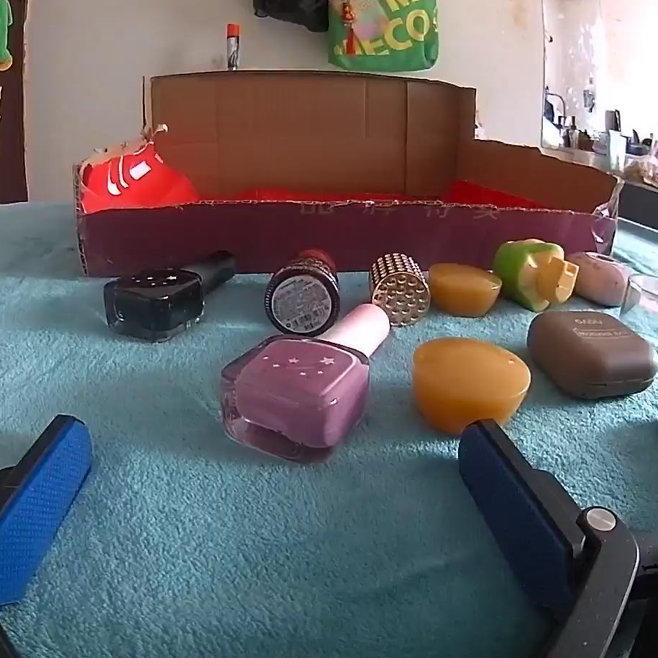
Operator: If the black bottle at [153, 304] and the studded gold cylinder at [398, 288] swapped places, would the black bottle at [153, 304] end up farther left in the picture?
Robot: No.
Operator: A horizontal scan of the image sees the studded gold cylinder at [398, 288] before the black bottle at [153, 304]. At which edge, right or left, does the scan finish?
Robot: Left.
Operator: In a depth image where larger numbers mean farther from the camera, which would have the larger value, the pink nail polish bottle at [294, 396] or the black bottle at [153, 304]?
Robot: The black bottle.
